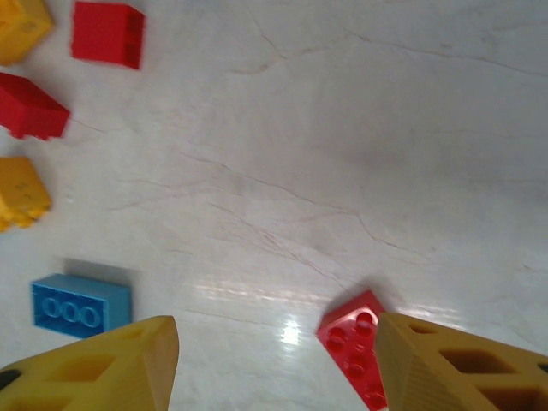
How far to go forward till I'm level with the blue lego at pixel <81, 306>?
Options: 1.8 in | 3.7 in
3.7 in
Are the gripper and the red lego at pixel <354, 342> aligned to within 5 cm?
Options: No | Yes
No
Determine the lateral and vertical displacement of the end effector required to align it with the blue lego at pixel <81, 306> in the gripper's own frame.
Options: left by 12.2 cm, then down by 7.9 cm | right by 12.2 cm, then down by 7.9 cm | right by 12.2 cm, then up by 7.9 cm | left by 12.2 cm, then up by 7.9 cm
left by 12.2 cm, then down by 7.9 cm
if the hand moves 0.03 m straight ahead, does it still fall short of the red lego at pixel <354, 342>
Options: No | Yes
Yes
